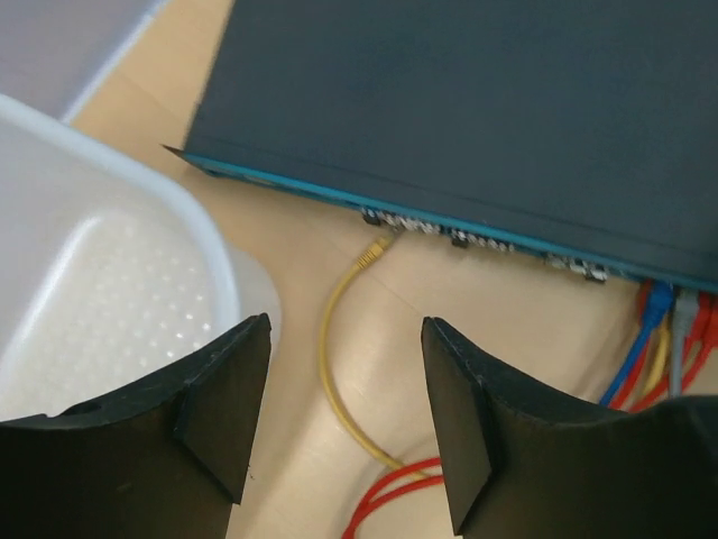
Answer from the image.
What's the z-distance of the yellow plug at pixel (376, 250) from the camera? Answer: It's 13.5 inches away.
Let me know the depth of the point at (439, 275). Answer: Roughly 13.3 inches from the viewpoint.
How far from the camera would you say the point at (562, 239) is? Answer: 11.2 inches, roughly.
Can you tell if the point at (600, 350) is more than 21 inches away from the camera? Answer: No
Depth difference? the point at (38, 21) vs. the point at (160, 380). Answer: I'd say 10.0 inches.
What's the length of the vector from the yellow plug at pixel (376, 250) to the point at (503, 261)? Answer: I get 3.8 inches.
